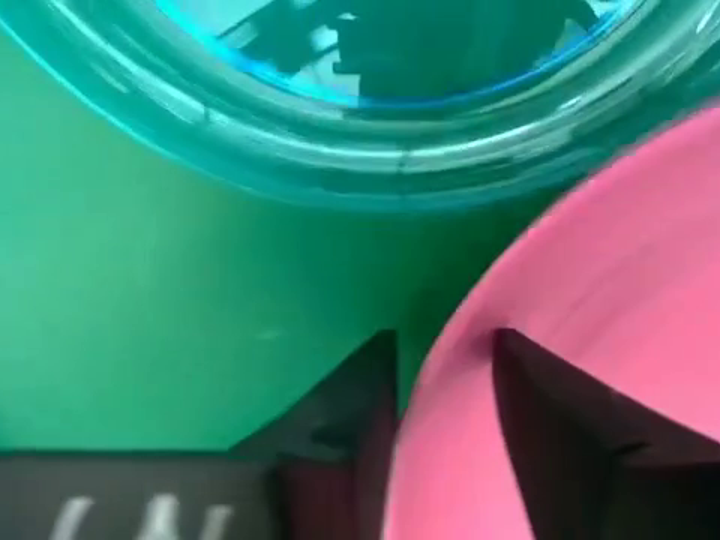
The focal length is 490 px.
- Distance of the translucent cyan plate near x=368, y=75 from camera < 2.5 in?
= No
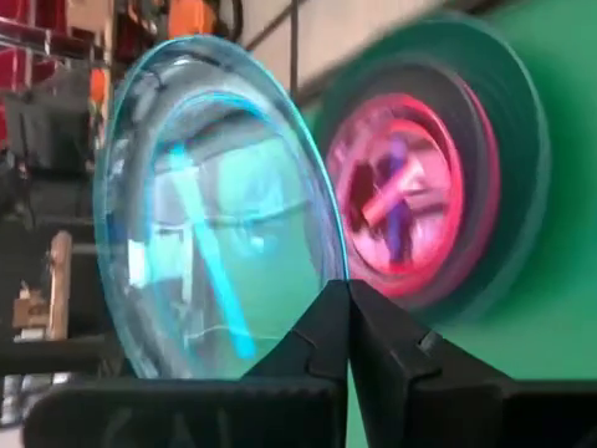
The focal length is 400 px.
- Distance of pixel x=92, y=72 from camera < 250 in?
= Yes
